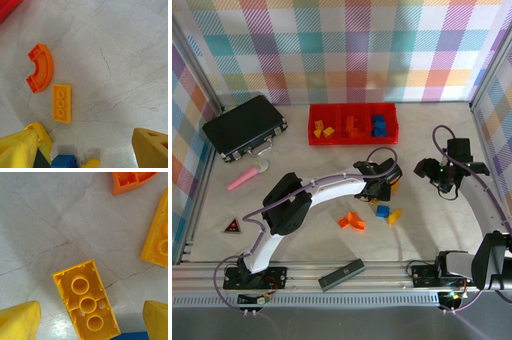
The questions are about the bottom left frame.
Which one is more distant from the lens: point (46,327) or point (74,290)?

Point (46,327)

Is point (13,318) nearer the camera than point (63,314) is?

Yes

Give the depth of point (136,273) relative to the camera. In millimeters, please.

Approx. 124 mm

Any idea how far point (13,318) is from the upside-down yellow brick located at (85,301)? In millimeters, please.

Approx. 56 mm

Camera distance of the upside-down yellow brick located at (85,301)? In millimeters, please.

Approx. 110 mm

i need the depth for point (127,197)
In millimeters, please.

Approx. 116 mm

